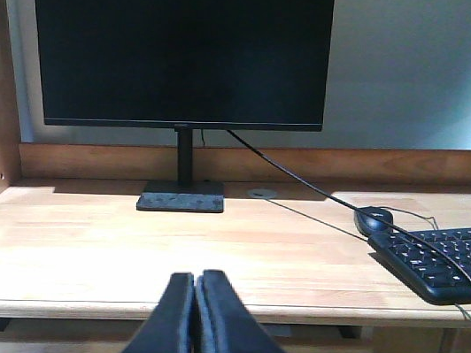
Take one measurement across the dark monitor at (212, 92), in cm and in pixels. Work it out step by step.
Actual size ≈ 52.9 cm
Edges: (42, 92), (325, 92)
Size in pixels = 325 - 42 = 283 px
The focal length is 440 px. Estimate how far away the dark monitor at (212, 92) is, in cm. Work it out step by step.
Depth = focal length * actual size / size in pixels = 440 * 52.9 / 283 = 82.2 cm
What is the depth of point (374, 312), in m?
0.562
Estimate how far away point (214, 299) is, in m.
0.096
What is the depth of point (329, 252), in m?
0.699
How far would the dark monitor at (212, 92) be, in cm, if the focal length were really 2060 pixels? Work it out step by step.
Depth = focal length * actual size / size in pixels = 2060 * 52.9 / 283 = 385.1 cm
